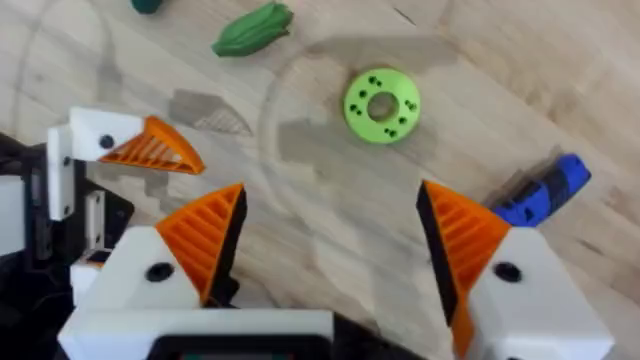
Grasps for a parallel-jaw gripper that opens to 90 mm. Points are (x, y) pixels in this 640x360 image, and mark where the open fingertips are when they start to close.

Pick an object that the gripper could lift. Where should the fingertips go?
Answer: [[337, 99], [394, 143]]

